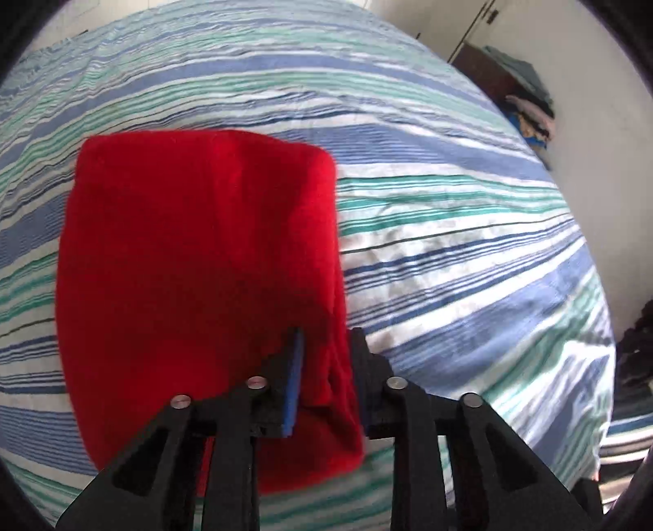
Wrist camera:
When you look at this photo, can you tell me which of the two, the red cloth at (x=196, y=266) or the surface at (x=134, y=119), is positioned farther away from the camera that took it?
The surface at (x=134, y=119), by depth.
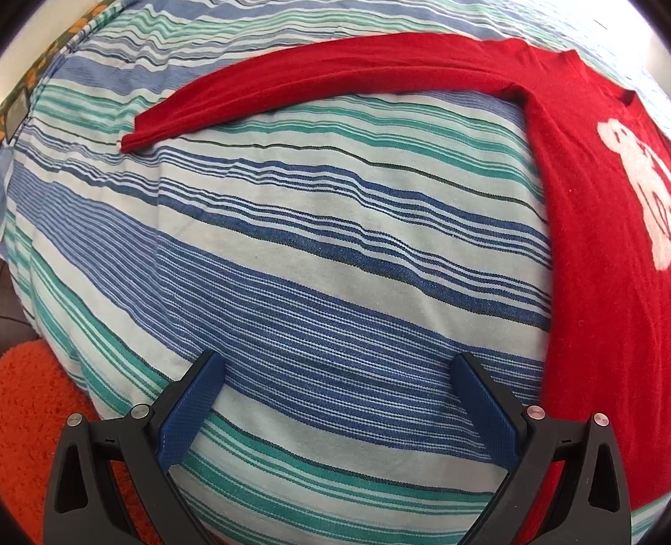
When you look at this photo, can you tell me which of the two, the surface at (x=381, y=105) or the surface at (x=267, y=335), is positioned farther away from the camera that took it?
The surface at (x=381, y=105), by depth.
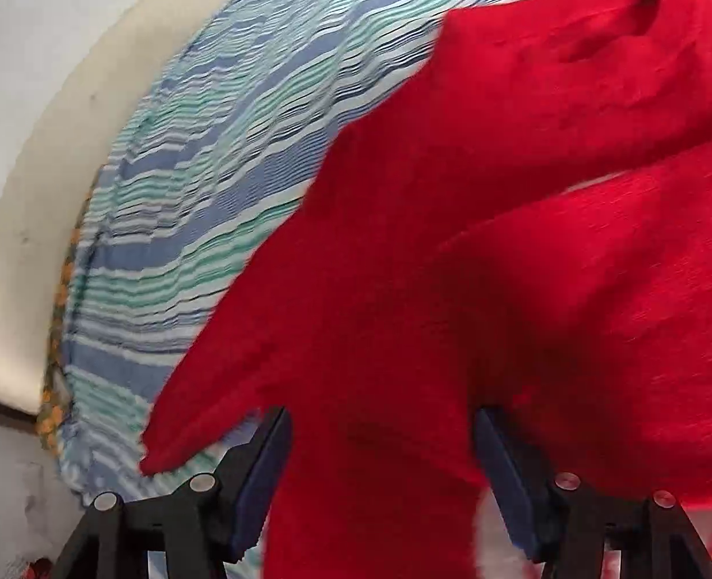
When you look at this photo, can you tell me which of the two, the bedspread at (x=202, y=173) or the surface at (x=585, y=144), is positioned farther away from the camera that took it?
The bedspread at (x=202, y=173), by depth.
